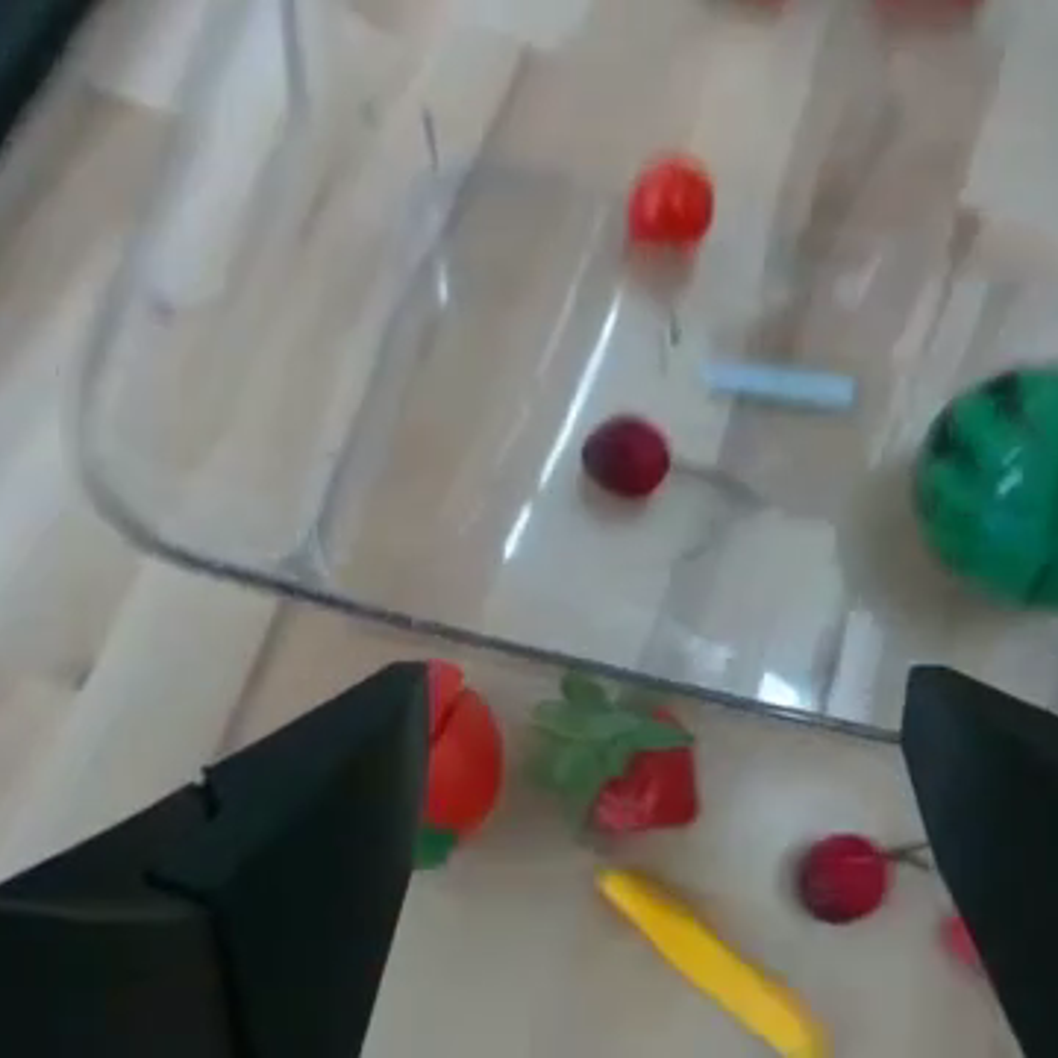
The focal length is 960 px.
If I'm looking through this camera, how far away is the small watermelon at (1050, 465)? The depth is 21.8 cm.
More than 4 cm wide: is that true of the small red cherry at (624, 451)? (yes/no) no
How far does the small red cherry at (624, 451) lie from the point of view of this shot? It's roughly 24.8 cm from the lens.
